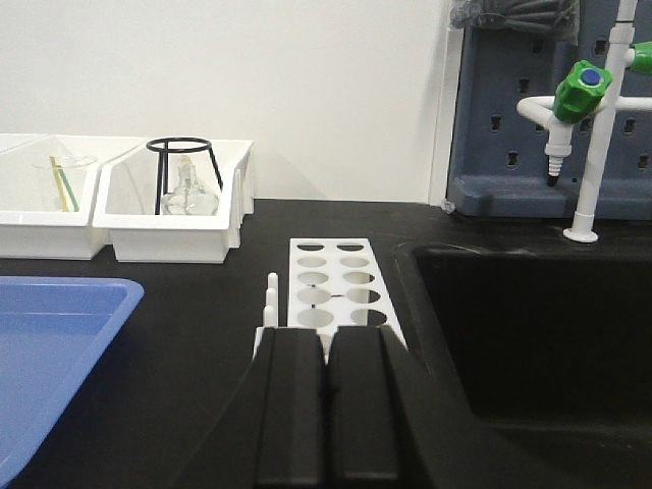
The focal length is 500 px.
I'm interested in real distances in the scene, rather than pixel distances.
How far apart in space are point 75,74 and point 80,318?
19.16 inches

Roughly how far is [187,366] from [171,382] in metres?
0.02

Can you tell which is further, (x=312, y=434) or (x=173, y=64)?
(x=173, y=64)

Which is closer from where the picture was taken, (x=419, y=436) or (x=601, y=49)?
(x=419, y=436)

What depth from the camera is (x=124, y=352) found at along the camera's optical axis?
1.444 feet

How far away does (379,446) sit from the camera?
0.08 m

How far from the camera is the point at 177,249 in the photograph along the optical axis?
601 mm

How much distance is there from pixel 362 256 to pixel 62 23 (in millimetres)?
663

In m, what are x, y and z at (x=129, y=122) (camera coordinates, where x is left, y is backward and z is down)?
(0.320, -0.826, -0.176)

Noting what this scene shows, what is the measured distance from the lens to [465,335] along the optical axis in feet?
2.28

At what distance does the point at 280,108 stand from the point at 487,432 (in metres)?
0.78

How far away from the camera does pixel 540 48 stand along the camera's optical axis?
0.74m

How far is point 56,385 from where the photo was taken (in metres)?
0.39

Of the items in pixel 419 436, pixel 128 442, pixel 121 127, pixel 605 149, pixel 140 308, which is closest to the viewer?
pixel 419 436

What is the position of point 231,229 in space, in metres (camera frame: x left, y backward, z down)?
(0.117, -0.626, 0.000)

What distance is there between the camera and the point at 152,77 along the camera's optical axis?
801 mm

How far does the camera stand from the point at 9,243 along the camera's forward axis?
60.7 centimetres

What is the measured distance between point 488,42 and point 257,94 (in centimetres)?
35.9

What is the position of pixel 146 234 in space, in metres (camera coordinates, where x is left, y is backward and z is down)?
(0.210, -0.590, 0.006)

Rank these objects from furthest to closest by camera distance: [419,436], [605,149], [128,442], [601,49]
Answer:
[601,49]
[605,149]
[128,442]
[419,436]

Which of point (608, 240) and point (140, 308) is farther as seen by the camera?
point (608, 240)

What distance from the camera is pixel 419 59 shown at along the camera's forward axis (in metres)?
0.78

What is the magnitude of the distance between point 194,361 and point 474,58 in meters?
0.59
